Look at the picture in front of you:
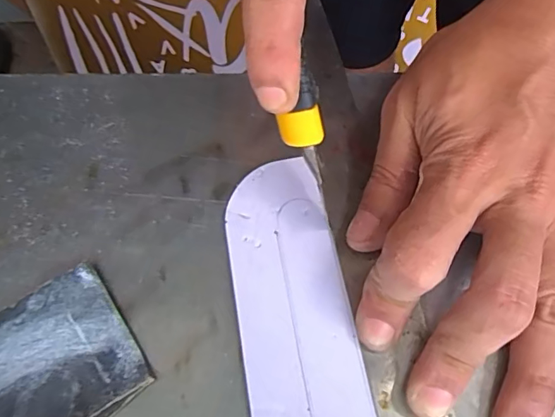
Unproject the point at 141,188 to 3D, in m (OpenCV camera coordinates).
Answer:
(-0.059, -0.009, 0.222)

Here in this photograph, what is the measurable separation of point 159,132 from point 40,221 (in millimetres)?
64

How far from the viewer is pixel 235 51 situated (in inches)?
38.50

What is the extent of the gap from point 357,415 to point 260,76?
0.122 metres

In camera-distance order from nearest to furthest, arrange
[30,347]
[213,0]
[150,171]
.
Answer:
[30,347]
[150,171]
[213,0]

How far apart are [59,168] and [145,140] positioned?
0.040m

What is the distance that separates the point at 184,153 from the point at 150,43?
817 mm

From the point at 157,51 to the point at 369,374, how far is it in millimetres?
912

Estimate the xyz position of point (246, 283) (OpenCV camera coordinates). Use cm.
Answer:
(-1.2, 2.9, 19.9)

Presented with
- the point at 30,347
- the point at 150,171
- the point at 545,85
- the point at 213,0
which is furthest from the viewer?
the point at 213,0

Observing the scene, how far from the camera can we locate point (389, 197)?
18.7 centimetres

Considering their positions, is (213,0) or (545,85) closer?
(545,85)

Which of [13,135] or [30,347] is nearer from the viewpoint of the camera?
[30,347]

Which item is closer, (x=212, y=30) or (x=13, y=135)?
(x=13, y=135)

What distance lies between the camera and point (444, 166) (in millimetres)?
167

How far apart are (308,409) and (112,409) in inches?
2.78

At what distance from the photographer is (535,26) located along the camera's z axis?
0.573ft

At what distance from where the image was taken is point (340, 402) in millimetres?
179

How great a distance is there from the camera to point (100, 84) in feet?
0.806

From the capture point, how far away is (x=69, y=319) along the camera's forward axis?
0.661 feet

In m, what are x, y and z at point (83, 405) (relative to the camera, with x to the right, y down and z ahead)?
(-0.070, 0.071, 0.190)

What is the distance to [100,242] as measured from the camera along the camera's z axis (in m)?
0.215

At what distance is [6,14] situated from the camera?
4.978 feet
